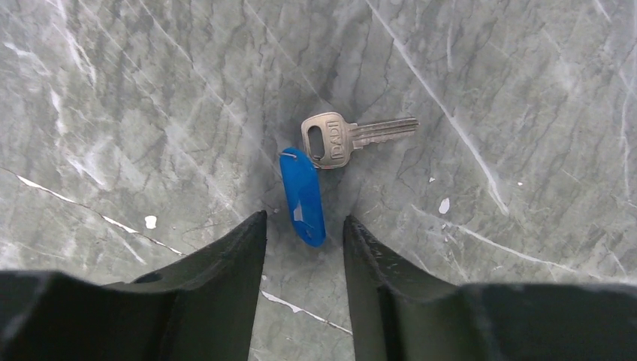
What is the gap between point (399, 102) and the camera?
0.477 ft

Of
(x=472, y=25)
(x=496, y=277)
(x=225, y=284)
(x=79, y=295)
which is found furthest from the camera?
(x=496, y=277)

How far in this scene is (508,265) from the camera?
0.553 ft

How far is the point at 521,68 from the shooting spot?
0.144 metres

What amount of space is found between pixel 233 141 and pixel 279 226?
4.6cm

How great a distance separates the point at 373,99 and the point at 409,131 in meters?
0.022

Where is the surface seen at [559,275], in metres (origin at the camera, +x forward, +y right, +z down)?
(0.171, 0.129, 0.050)

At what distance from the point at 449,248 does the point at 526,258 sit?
0.139ft

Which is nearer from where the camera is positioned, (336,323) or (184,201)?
(184,201)

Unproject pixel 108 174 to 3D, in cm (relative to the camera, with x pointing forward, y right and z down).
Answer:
(14.9, -9.7, -0.4)

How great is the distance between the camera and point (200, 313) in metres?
0.063

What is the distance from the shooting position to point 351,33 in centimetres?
13.7

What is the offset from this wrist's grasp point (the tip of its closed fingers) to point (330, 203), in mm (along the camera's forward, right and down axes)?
(7, 12, -7)

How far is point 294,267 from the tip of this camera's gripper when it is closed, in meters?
0.030

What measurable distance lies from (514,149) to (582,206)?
50 mm

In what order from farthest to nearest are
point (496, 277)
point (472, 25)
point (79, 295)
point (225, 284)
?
1. point (496, 277)
2. point (472, 25)
3. point (225, 284)
4. point (79, 295)

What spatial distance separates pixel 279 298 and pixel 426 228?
0.274ft

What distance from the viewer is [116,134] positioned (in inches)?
5.69

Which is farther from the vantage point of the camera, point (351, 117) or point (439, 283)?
point (351, 117)

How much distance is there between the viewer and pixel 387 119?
147 millimetres

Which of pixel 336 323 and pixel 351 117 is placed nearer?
pixel 351 117

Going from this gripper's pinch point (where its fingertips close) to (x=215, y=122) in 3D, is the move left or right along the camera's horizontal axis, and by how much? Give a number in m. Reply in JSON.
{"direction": "left", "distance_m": 0.040}

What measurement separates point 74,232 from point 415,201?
166 millimetres

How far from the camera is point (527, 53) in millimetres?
142

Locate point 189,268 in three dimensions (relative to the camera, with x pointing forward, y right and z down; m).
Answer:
(0.083, -0.033, 0.022)

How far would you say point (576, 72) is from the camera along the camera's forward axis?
0.145 metres

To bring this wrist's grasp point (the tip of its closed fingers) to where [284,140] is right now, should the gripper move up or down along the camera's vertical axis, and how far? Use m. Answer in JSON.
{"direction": "up", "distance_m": 0.037}
